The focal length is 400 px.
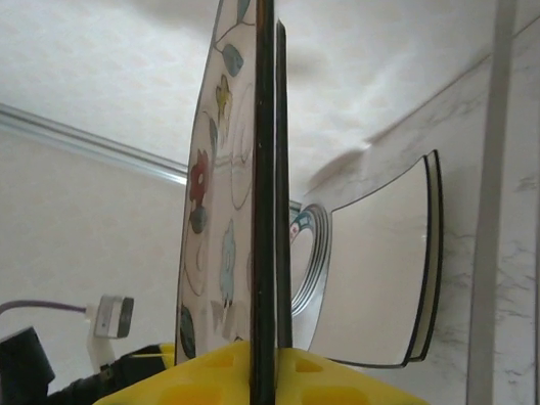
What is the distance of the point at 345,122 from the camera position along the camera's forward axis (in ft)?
1.963

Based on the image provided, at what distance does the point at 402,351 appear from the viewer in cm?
35.5

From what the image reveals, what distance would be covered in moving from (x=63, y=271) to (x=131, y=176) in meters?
0.235

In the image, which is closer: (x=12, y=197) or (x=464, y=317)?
(x=464, y=317)

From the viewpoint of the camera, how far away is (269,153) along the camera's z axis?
0.083 m

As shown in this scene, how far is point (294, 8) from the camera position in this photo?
42.3 cm

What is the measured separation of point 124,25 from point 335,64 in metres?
0.265

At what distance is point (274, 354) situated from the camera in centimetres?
7.4

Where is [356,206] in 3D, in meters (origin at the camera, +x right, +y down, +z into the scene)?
(0.119, 0.005, 0.561)

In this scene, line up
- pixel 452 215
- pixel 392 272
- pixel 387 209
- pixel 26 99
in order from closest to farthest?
pixel 452 215 < pixel 392 272 < pixel 387 209 < pixel 26 99

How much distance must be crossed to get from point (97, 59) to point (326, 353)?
0.511 m

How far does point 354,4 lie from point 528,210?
251 mm

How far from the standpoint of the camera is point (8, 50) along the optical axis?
592 mm

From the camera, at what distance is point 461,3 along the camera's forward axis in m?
0.382

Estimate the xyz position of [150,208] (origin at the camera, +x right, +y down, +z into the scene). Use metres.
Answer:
(-0.255, 0.012, 0.855)

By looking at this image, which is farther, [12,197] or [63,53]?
[12,197]

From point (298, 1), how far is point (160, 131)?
40.8 centimetres

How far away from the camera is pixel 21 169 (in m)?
0.788

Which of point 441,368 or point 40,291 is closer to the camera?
point 441,368

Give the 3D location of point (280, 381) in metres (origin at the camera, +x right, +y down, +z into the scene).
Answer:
(0.002, 0.032, 0.071)

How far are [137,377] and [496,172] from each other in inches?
14.46

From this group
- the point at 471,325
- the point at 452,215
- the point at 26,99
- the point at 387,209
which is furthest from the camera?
the point at 26,99

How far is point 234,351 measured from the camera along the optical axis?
0.084m
